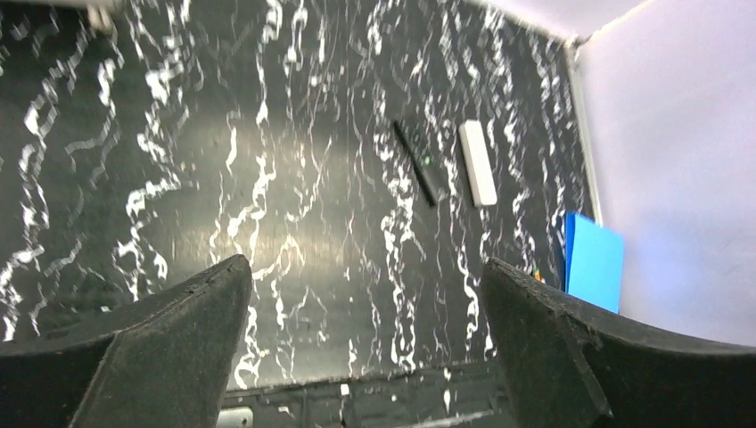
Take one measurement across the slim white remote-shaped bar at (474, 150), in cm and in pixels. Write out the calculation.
Physical span ≈ 15.2 cm
Endpoints: (469, 121), (486, 204)
Span in the image = √((486 − 469)² + (204 − 121)²) = 85 px
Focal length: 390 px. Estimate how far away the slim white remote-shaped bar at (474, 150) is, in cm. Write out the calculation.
Distance from the camera = focal length × physical span / span in the image = 390 × 15.2 / 85 = 69.7 cm
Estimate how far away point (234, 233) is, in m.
0.466
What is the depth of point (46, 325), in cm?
36.4
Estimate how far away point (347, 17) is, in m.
0.625
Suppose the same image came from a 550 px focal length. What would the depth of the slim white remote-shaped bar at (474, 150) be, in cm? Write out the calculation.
Distance from the camera = focal length × physical span / span in the image = 550 × 15.2 / 85 = 98.4 cm
